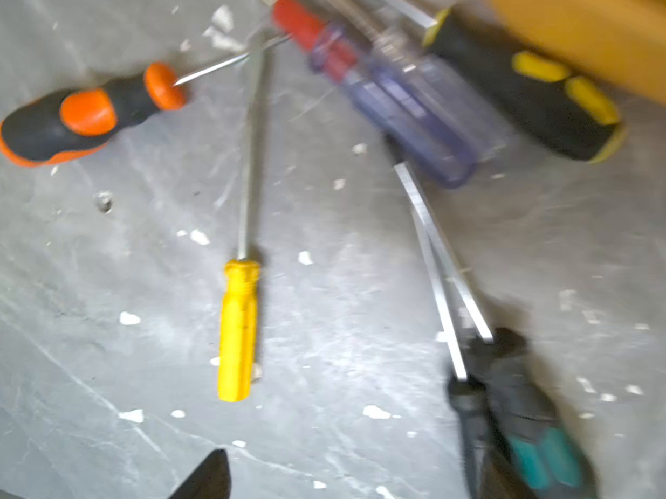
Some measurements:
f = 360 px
Along the gripper's forward direction, how far do the fingertips have left to the black-and-yellow screwdriver @ (555, 104) (cm)? No need to be exact. Don't use digits. nine centimetres
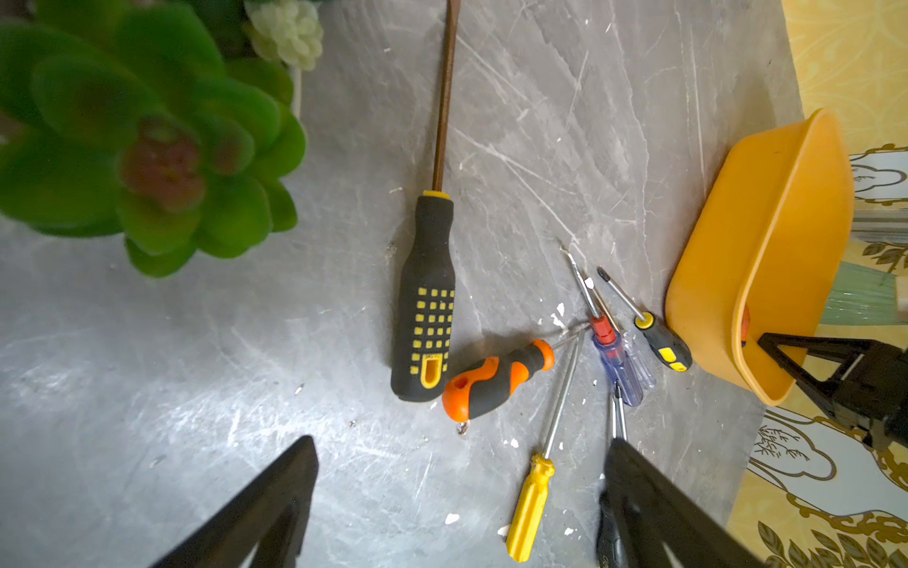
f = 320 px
Along the gripper's forward direction, how far do the fingertips have left to the orange screwdriver @ (480, 389) (cm)? No need to be exact. Don't use digits. six centimetres
